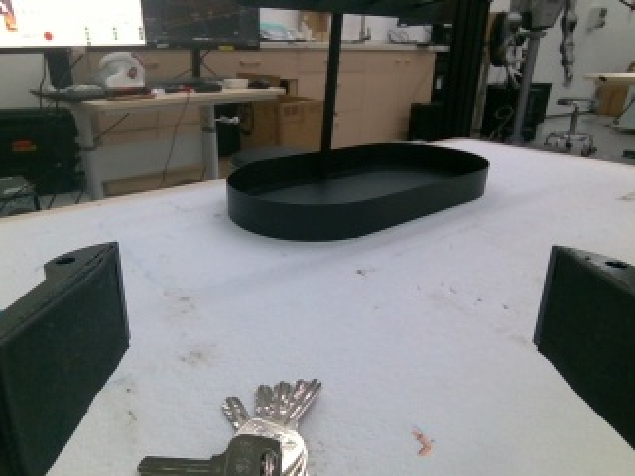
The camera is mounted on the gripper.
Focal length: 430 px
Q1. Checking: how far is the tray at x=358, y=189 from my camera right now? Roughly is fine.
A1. about 47 cm

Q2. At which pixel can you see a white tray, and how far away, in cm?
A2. not in this picture

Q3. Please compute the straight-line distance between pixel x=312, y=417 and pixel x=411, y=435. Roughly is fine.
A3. about 4 cm

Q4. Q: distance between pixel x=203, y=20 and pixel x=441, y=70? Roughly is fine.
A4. about 253 cm

